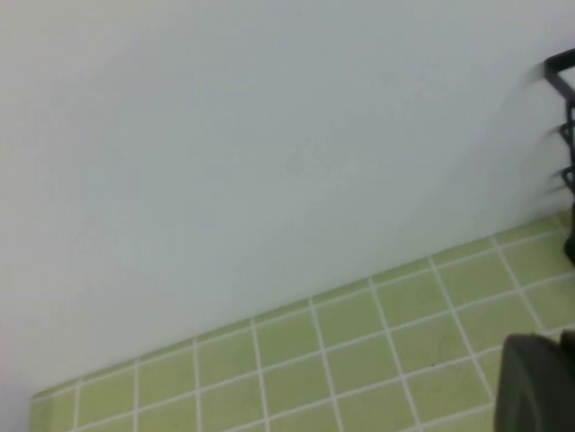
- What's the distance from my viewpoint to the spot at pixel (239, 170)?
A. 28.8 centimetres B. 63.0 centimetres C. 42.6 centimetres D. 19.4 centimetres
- C. 42.6 centimetres
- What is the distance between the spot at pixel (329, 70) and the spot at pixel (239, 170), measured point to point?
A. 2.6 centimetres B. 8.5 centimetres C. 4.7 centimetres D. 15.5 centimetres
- B. 8.5 centimetres
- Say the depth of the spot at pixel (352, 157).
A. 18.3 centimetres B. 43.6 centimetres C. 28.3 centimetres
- B. 43.6 centimetres
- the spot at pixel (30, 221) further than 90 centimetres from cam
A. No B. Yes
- A. No
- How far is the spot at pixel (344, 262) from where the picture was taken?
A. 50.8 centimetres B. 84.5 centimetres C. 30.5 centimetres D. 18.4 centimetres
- A. 50.8 centimetres
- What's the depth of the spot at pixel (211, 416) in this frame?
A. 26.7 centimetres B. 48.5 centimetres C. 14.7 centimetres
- B. 48.5 centimetres
